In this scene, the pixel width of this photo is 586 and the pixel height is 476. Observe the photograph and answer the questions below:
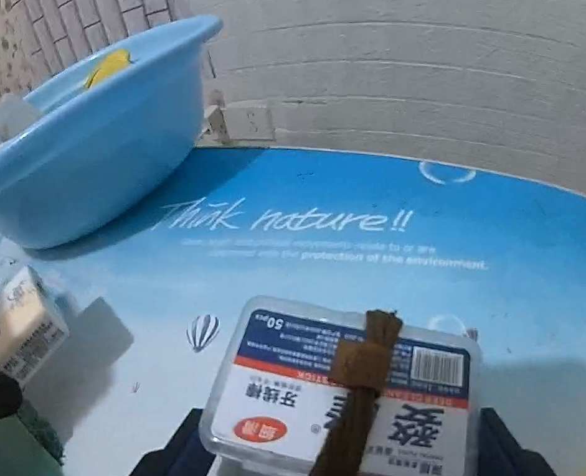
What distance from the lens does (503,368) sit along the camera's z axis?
117mm

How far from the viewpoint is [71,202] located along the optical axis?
0.632ft

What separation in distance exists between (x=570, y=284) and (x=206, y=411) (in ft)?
0.508

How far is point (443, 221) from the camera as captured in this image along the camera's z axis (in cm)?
17.8

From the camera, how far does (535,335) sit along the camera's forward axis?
123 millimetres

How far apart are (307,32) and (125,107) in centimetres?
53.6

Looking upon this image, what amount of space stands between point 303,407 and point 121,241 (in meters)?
0.176

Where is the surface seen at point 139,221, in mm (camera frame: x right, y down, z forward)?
(-98, -14, 232)

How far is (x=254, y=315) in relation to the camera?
112 millimetres

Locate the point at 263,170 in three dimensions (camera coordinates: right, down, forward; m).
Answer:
(-0.019, -0.043, 0.241)

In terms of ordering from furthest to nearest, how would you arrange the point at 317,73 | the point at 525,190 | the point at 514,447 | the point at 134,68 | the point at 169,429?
the point at 317,73
the point at 525,190
the point at 134,68
the point at 169,429
the point at 514,447

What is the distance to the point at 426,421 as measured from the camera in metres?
0.083

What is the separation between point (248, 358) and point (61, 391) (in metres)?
0.117

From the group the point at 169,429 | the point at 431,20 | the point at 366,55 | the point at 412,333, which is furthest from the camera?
the point at 366,55

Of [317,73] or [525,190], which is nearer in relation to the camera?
[525,190]

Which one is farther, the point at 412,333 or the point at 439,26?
the point at 439,26

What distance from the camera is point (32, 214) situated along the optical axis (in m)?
0.183

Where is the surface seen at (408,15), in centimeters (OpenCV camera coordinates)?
(16.7, -36.9, 52.1)

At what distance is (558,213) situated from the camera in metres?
0.168

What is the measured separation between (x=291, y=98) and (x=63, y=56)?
0.682 m

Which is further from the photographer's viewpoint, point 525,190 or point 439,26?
point 439,26

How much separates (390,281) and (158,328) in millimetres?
106

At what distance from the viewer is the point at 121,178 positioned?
0.206 metres
